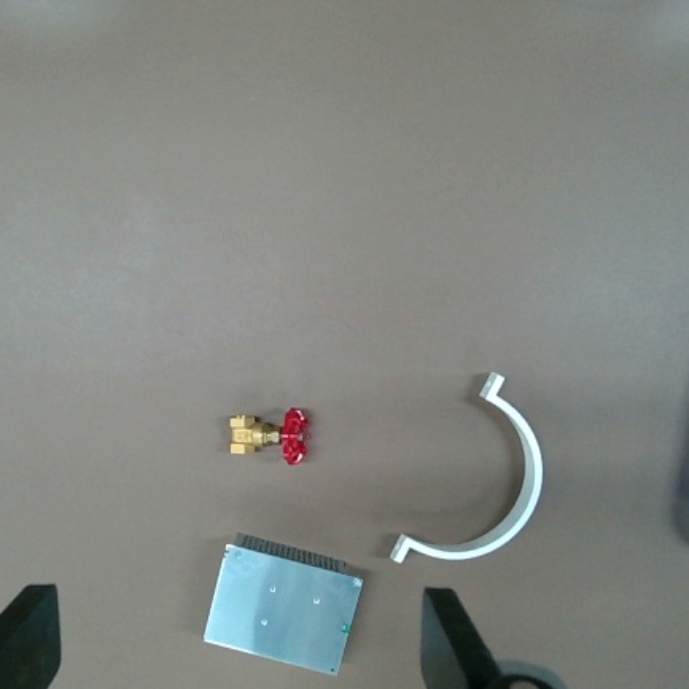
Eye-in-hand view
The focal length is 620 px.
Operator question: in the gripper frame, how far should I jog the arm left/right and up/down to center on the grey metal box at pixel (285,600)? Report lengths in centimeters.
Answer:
Move the gripper 1.6 cm right and 16.8 cm down.
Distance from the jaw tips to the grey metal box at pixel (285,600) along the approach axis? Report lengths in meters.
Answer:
0.390 m along the approach axis.
